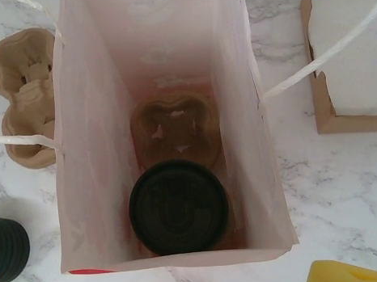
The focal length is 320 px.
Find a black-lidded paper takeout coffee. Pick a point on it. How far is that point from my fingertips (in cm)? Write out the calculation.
Where the fingertips would meet: pixel (150, 274), depth ≈ 9.3 cm
Black-lidded paper takeout coffee: pixel (179, 207), depth ≈ 27.9 cm
Forward = object depth - fingertip depth = 27.9 - 9.3 = 18.6 cm
Right of the fingertips ≈ 2.6 cm
Down from the fingertips ≈ 1.2 cm
Distance = sqrt(forward^2 + right^2 + down^2) = sqrt(18.6^2 + 2.6^2 + 1.2^2) = 18.8 cm
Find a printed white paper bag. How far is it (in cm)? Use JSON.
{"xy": [96, 117], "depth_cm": 26.0}
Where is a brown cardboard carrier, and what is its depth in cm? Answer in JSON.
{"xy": [173, 128], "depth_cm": 42.9}
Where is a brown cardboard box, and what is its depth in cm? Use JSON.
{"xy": [367, 61], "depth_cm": 39.7}
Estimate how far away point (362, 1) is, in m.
0.42
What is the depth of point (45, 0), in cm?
56.8
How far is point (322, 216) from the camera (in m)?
0.38
